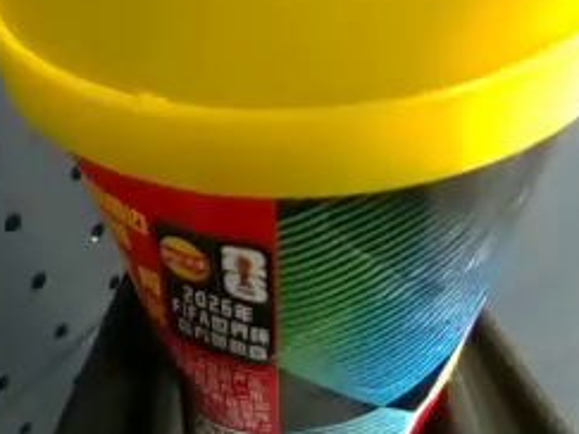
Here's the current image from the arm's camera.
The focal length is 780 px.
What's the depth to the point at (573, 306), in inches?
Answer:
13 in
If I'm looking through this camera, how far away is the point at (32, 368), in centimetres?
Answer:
24 cm
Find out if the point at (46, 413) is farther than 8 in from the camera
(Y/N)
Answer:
Y
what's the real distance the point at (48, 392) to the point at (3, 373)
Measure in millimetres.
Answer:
23 mm
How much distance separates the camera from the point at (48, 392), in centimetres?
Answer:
26 cm
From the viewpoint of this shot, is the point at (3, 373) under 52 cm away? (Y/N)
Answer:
Y
